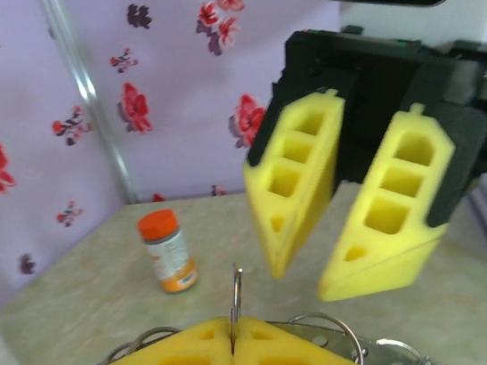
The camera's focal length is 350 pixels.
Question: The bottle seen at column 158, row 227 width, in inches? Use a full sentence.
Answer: The real-world width of the bottle seen at column 158, row 227 is close to 1.9 inches.

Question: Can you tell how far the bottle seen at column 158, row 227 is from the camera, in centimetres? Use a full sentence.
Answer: Seen from the camera, the bottle seen at column 158, row 227 lies at a depth of 44.8 centimetres.

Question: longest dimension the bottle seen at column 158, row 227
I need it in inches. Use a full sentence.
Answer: In the real world, the longest dimension of the bottle seen at column 158, row 227 is about 4.5 inches.

